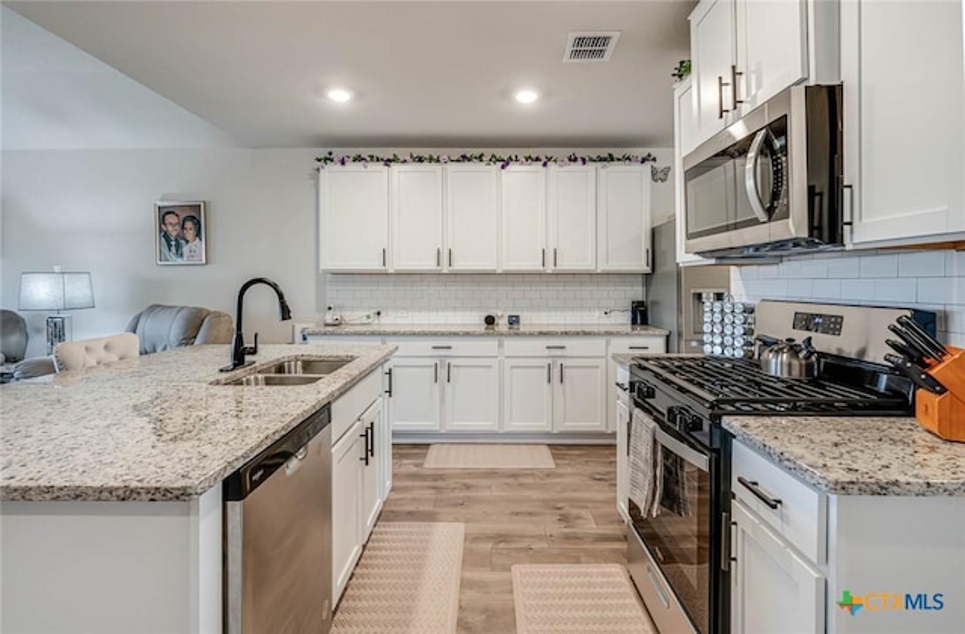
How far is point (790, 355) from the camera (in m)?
1.737
